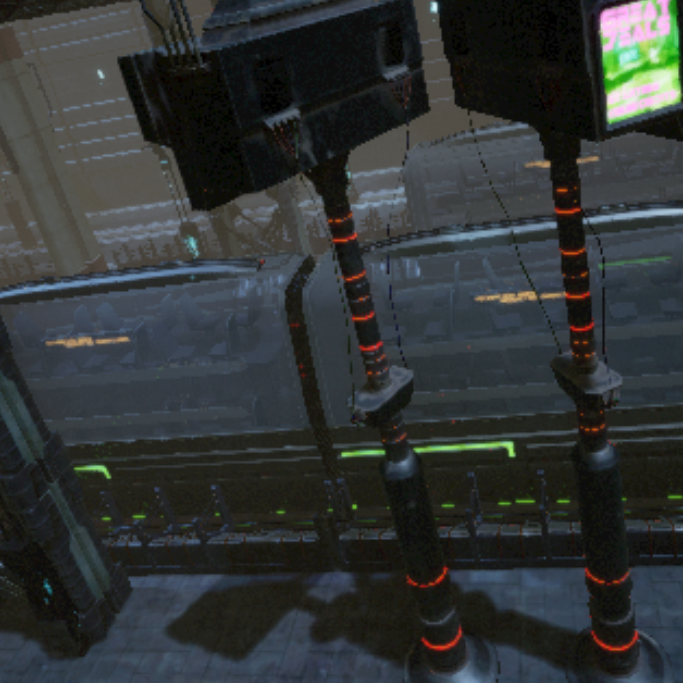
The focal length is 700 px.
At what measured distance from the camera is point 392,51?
6.84 meters

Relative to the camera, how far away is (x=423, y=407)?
13711 mm

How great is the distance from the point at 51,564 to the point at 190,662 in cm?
278

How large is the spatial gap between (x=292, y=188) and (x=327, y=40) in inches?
684

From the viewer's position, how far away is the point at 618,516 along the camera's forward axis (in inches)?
335

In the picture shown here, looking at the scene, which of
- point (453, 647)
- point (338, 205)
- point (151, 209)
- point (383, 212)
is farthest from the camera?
point (151, 209)

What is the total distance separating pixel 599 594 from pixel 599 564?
0.54 meters

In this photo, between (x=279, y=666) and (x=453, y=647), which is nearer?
(x=453, y=647)

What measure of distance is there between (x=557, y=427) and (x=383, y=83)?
750cm

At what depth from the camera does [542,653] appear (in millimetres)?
10705

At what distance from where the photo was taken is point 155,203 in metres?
39.5

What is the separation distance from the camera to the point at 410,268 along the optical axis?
2244 cm

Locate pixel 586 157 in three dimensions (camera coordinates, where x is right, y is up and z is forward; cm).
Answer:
(601, 454, 1614)

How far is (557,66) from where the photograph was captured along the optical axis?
5225 millimetres

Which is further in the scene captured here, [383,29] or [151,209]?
[151,209]

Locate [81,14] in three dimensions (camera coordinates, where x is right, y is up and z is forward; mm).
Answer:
(-13026, 16699, 34618)

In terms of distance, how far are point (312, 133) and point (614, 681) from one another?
838cm

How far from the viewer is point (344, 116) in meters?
6.60

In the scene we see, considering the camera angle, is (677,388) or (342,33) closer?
(342,33)

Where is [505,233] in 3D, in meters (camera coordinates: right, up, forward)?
(2.85, 1.90, 11.61)

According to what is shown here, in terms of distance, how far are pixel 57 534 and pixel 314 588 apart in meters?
4.37

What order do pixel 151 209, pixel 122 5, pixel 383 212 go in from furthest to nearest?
1. pixel 151 209
2. pixel 122 5
3. pixel 383 212

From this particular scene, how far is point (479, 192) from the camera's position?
58.9 ft
